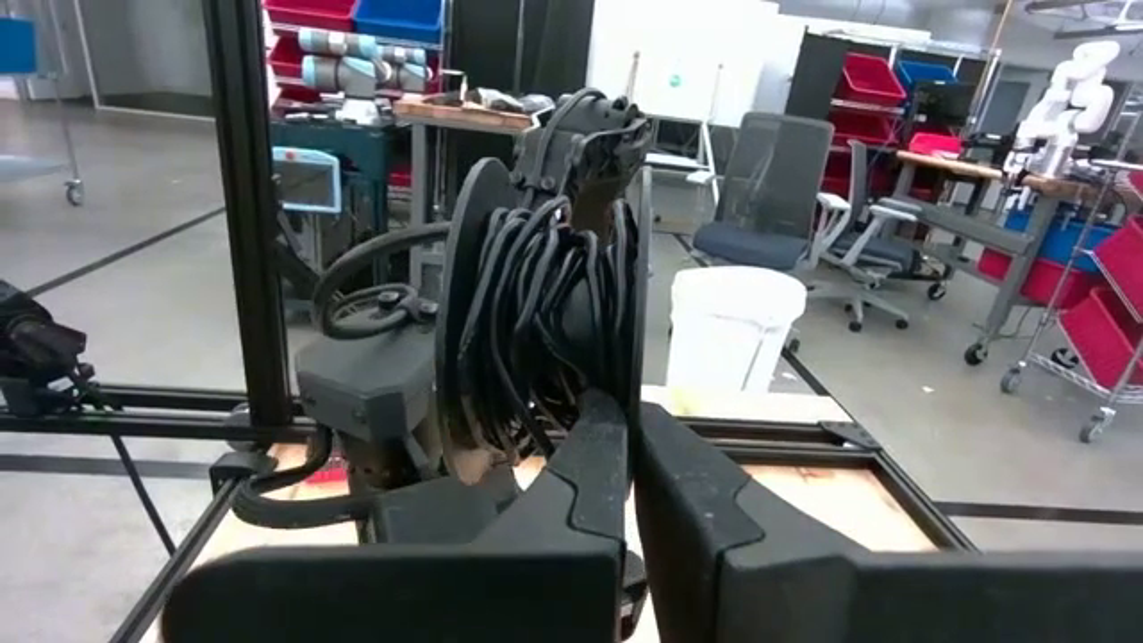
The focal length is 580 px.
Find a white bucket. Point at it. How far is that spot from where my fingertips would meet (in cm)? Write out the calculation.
Where the fingertips would meet: pixel (630, 422), depth: about 10.9 cm
White bucket: pixel (736, 302), depth: about 175.2 cm
Ahead = object depth - fingertip depth = 175.2 - 10.9 = 164.3 cm
Right of the fingertips: about 48.2 cm
Down from the fingertips: about -8.3 cm
Distance = sqrt(ahead^2 + right^2 + down^2) = sqrt(164.3^2 + 48.2^2 + (-8.3)^2) = 171.4 cm
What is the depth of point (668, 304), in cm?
316.8
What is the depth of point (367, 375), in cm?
24.8
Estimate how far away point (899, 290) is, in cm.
416.0
